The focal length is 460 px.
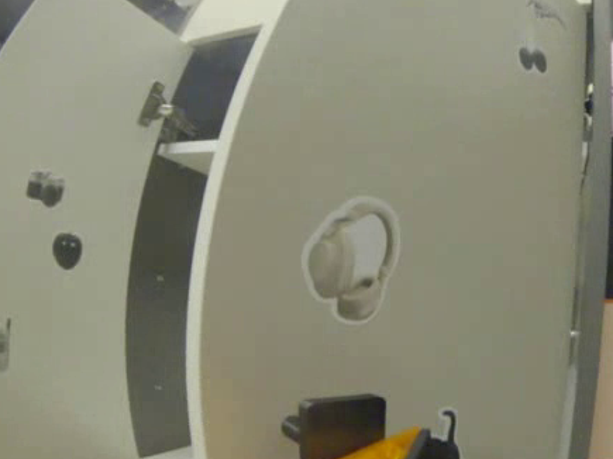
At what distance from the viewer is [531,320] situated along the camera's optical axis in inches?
10.05

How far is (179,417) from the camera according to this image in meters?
0.621

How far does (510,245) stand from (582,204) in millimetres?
101

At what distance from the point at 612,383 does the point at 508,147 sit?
55.1cm

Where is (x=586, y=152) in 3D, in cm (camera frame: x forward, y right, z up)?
(29.6, 21.2, 7.2)

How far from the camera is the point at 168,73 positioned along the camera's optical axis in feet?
1.795

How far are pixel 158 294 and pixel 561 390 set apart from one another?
0.511m

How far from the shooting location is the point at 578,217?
0.292 meters

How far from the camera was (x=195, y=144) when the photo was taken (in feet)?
1.775

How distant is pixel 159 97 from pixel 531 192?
0.471 meters

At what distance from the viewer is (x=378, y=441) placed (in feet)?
0.450

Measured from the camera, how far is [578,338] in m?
0.274

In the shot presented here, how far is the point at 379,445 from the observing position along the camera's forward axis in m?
0.132

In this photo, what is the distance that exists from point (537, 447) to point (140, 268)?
50.4cm

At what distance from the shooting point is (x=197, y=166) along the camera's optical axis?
2.022 feet

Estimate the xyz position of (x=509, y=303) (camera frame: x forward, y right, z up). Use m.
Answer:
(0.243, 0.117, -0.050)

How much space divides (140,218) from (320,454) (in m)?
0.499

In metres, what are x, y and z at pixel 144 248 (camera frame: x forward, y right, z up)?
(0.574, -0.220, -0.025)
